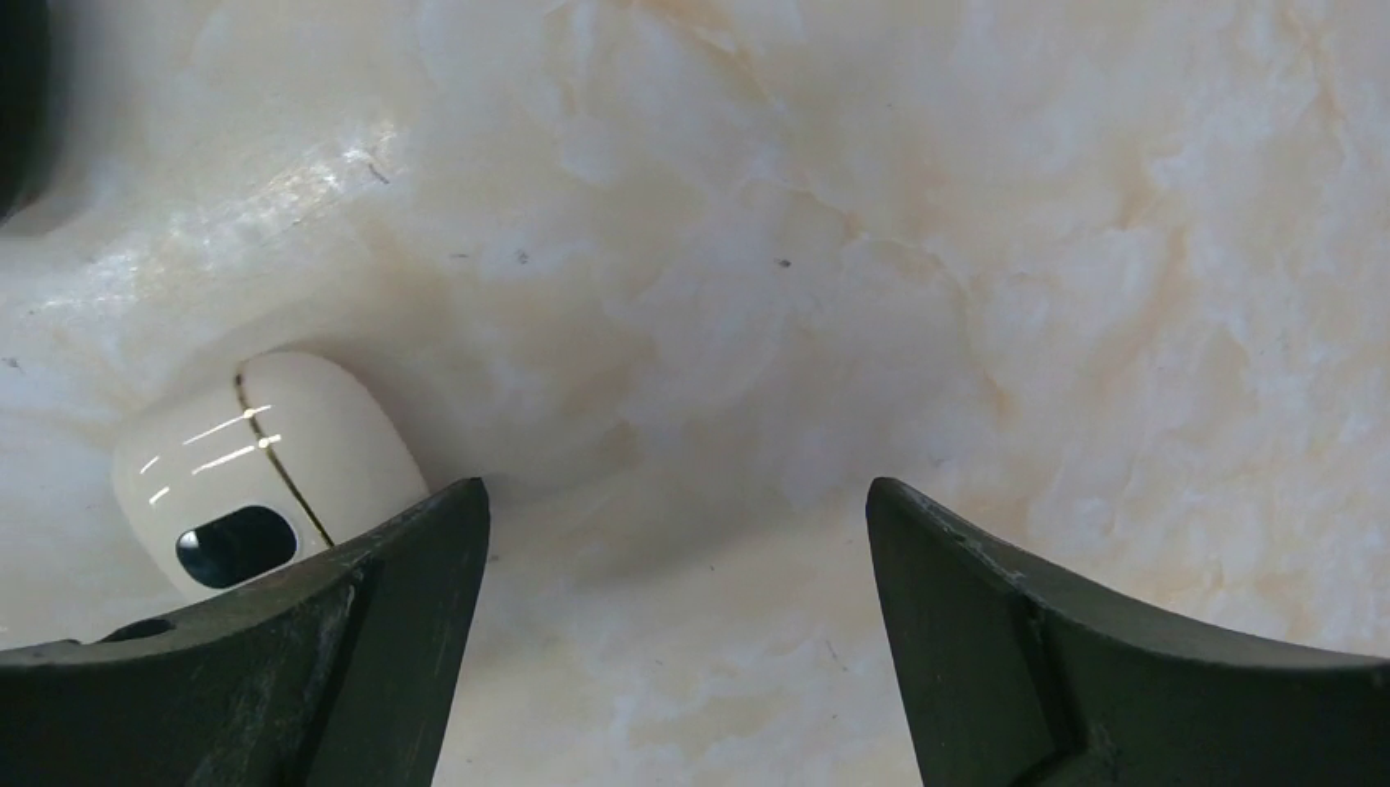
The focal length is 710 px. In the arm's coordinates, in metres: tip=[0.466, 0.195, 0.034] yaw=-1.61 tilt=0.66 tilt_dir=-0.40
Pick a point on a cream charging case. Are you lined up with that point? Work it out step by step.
Cream charging case: at (263, 466)
Where the gripper would land, going straight down: (663, 475)
Gap right in the picture ≈ -0.074 m
Gap up in the picture ≈ 0.016 m
Picture right, in the arm's axes = (cos(yaw), sin(yaw)) = (cos(-1.61), sin(-1.61)) = (-0.039, -0.999)
Picture up, in the arm's axes = (-sin(yaw), cos(yaw)) = (0.999, -0.039)
Move = gap right × picture right + gap up × picture up = -0.074 × (-0.039, -0.999) + 0.016 × (0.999, -0.039) = (0.019, 0.073) m
New position = tip + move = (0.466, 0.195) + (0.019, 0.073) = (0.485, 0.268) m
Length of the move = √(0.019² + 0.073²) = 0.075 m
Lined up (within 0.02 m)? 0.075 ≥ 0.02, so no
